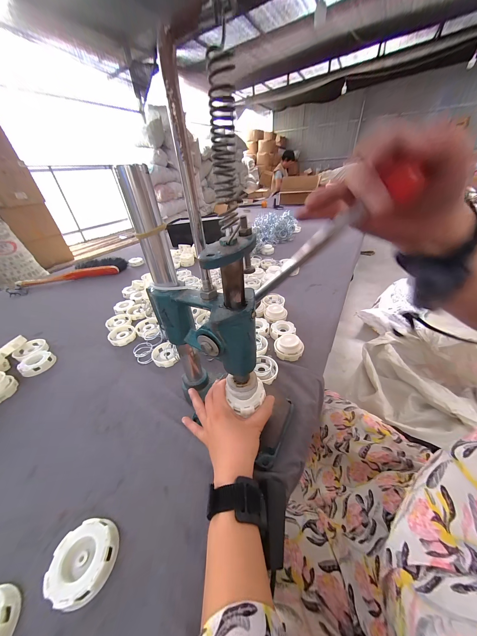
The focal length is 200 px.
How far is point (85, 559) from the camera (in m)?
0.221
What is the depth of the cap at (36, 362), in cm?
49.0
